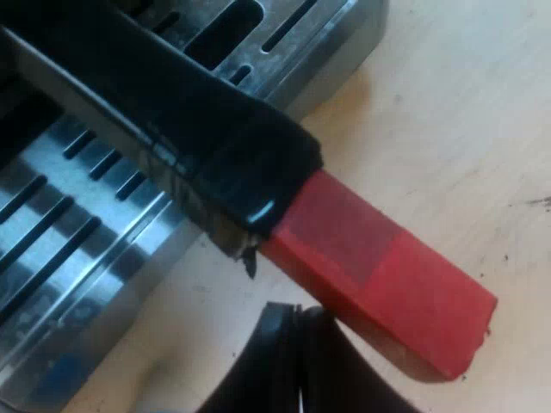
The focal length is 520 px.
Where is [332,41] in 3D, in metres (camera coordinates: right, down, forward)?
(0.030, -0.105, 0.308)

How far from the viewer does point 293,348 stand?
0.325ft

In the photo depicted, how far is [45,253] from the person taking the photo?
23.5cm

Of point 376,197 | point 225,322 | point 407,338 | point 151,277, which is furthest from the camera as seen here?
point 376,197

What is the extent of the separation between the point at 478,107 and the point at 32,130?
291 mm

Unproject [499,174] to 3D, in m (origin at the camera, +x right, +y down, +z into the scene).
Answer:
(0.149, -0.031, 0.362)

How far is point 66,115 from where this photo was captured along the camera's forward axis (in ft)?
0.851

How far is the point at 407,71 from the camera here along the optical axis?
37.6cm

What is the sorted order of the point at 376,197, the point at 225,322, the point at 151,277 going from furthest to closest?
the point at 376,197
the point at 225,322
the point at 151,277

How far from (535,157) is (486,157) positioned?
1.48 inches

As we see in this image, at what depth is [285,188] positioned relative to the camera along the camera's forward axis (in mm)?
114

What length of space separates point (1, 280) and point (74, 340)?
0.133ft

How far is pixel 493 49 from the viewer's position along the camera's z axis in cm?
39.8

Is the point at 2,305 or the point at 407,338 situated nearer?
the point at 407,338

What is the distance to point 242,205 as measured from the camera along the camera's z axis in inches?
4.50

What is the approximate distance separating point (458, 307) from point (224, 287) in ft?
0.689

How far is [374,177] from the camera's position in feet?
1.126

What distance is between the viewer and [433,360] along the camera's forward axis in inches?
3.96

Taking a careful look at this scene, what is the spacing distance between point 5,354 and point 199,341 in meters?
0.100

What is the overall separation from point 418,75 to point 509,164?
89 millimetres

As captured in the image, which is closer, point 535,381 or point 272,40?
point 272,40

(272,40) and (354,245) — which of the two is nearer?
(354,245)

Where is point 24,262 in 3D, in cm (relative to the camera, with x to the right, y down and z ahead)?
(-11.4, 1.9, 23.2)
